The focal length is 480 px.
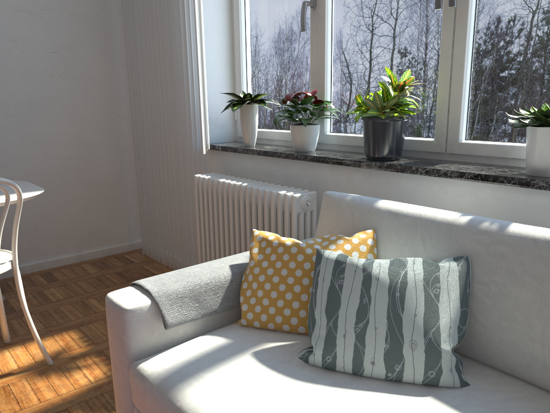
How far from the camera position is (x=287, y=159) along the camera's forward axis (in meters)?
2.45

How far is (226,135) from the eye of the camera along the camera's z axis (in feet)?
10.1

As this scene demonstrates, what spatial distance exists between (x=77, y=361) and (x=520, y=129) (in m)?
2.18

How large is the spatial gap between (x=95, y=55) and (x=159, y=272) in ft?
5.48

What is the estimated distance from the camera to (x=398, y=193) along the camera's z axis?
196cm

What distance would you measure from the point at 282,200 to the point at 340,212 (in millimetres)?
503

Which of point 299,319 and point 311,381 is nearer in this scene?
point 311,381

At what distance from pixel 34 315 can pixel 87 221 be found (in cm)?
108

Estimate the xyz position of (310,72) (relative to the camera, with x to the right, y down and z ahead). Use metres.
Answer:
(0.19, -0.75, 2.52)

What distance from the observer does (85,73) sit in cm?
350

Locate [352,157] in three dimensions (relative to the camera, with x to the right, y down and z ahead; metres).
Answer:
(0.35, -0.26, 2.15)

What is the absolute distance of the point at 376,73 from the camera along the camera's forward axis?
2253 millimetres

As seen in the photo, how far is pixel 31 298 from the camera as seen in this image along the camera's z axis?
301 cm

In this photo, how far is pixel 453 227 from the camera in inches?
56.3

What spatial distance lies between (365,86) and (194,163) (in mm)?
1206

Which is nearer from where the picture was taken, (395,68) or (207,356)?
(207,356)

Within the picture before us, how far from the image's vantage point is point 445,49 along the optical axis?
1.93 metres

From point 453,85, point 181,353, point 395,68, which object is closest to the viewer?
point 181,353

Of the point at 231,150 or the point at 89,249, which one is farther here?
the point at 89,249

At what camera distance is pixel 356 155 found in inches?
88.6

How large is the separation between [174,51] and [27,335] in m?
1.86

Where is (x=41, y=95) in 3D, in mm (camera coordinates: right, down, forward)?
(-1637, -831, 3333)

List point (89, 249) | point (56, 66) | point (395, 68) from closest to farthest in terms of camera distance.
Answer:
point (395, 68) → point (56, 66) → point (89, 249)
